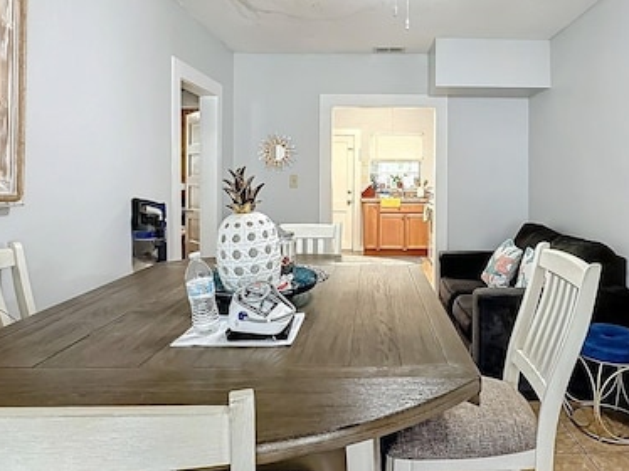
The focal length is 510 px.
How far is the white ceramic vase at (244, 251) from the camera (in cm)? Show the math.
Edges: (232, 211), (231, 292)
Actual size ≈ 23.7 cm
Size in pixels = √((232 − 231)² + (292 − 211)²) = 81 px
Distance = focal length × actual size ÷ size in pixels = 510 × 23.7 ÷ 81 = 149.2 cm
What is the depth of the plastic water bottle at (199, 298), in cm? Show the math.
Edges: (196, 251), (206, 333)
Actual size ≈ 21.8 cm
Size in pixels = √((206 − 196)² + (333 − 251)²) = 83 px
Distance = focal length × actual size ÷ size in pixels = 510 × 21.8 ÷ 83 = 134.0 cm
